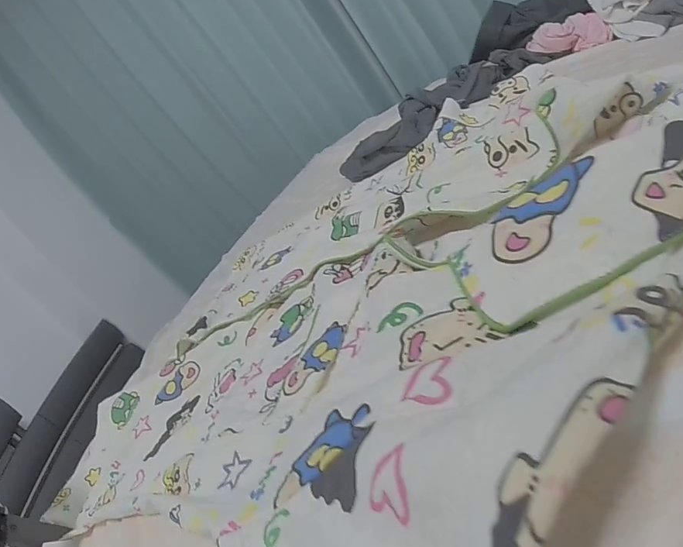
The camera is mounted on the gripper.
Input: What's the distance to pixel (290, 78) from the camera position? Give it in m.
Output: 1.716
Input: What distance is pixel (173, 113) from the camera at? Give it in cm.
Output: 194.3
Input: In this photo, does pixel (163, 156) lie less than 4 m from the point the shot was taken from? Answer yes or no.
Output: Yes.
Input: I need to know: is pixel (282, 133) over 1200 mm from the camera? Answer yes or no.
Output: Yes.
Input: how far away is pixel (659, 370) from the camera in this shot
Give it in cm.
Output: 8.1
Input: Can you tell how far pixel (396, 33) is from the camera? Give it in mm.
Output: 1479
